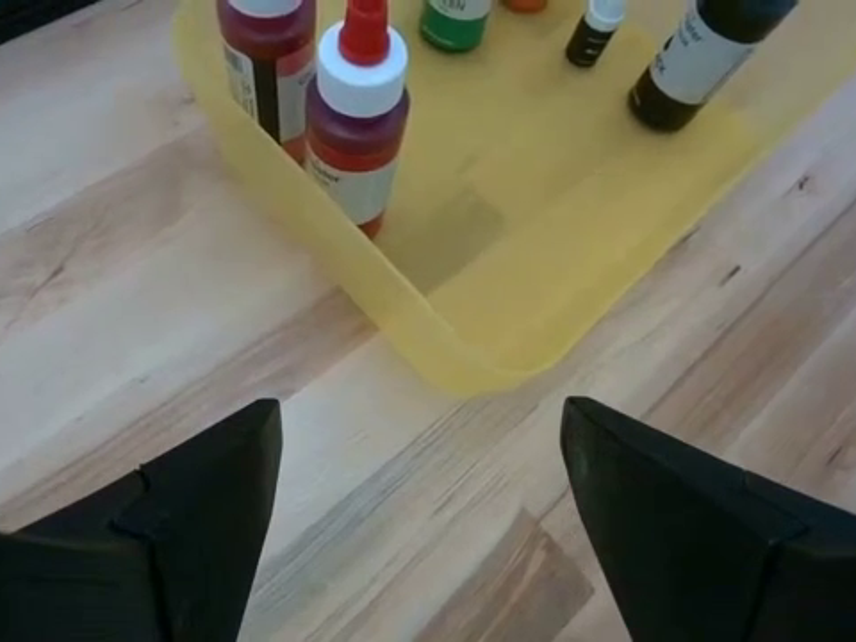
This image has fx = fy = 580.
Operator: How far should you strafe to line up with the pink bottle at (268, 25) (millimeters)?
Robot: left 45 mm
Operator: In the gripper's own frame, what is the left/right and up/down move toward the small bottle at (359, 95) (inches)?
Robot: left 0.6 in, up 2.4 in
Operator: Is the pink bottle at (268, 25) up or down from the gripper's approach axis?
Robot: up
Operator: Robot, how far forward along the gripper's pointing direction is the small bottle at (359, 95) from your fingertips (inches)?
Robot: roughly 3.3 in
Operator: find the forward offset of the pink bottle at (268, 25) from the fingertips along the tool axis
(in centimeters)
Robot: roughly 11.4 cm
